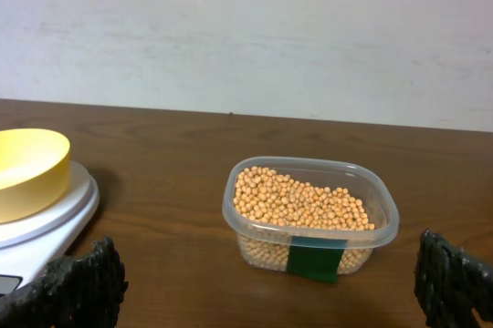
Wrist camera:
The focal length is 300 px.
The direction the scale located at (15, 245) must move sideways to be horizontally centred in the image is right.
When the green label located at (312, 261) and the bowl located at (20, 155) are compared, the object closer to the robot's fingertips is the green label.
